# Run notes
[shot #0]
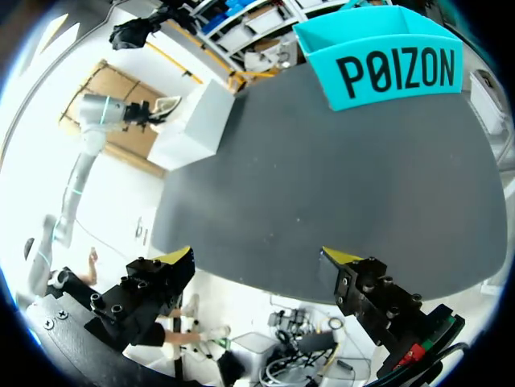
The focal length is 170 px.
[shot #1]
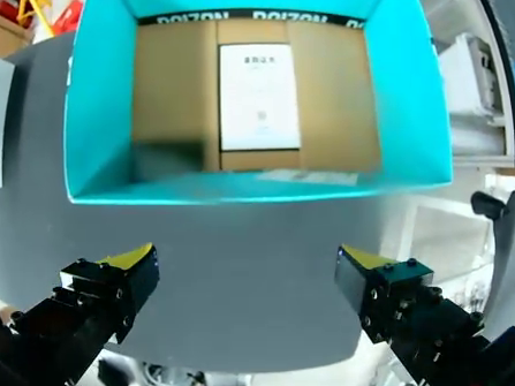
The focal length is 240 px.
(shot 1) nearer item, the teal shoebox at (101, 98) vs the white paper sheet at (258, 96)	The teal shoebox.
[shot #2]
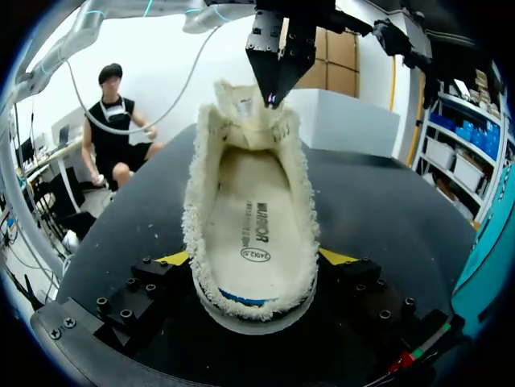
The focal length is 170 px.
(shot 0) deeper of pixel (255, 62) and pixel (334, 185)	Pixel (255, 62).
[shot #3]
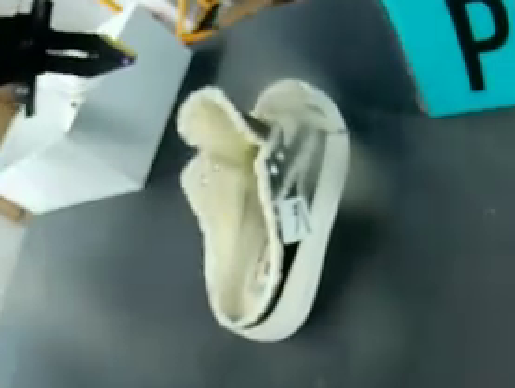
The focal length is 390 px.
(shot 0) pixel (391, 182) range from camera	21.6 cm.
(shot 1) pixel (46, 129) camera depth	32.1 cm.
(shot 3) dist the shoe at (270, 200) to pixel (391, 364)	14.9 cm.
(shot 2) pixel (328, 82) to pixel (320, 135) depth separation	83.9 cm.
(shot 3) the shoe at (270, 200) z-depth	29.0 cm.
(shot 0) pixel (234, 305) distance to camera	109.9 cm.
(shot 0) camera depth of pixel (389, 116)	24.3 cm.
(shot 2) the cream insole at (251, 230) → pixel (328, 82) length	161.3 cm.
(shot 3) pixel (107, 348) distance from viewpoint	42.7 cm.
